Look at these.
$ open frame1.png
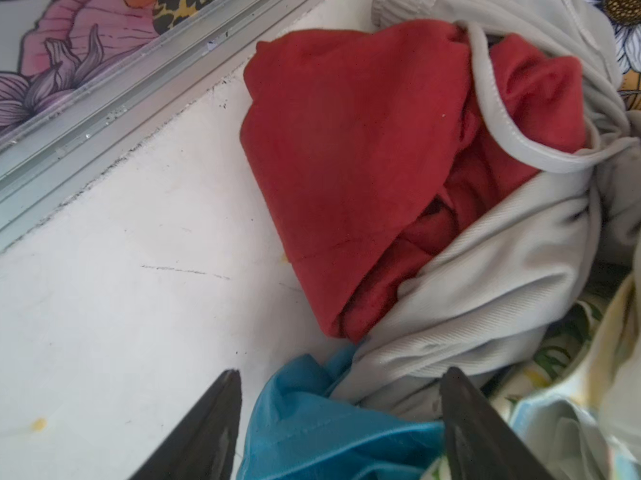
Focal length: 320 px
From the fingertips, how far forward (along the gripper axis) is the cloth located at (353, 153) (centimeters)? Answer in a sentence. Ignoring sideways offset, the cloth located at (353, 153) is ahead of the fingertips along the approach axis by 6.4 centimeters.
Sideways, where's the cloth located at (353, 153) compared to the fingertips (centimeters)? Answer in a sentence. To be in line with the cloth located at (353, 153), the fingertips should slide 0.5 centimeters right.
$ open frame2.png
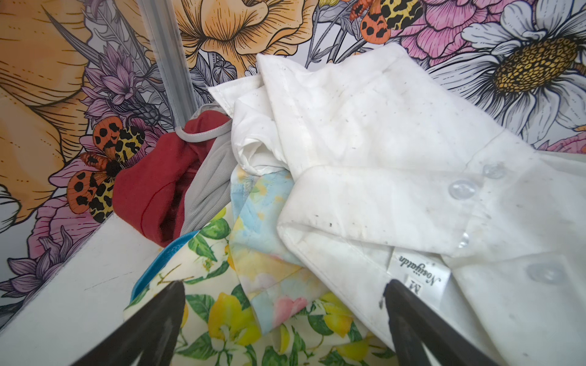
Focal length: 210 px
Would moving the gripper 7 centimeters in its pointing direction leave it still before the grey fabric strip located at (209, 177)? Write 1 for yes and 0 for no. 1
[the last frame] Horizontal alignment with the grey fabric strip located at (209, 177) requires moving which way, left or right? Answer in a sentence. With respect to the fingers, the grey fabric strip located at (209, 177) is located on the left.
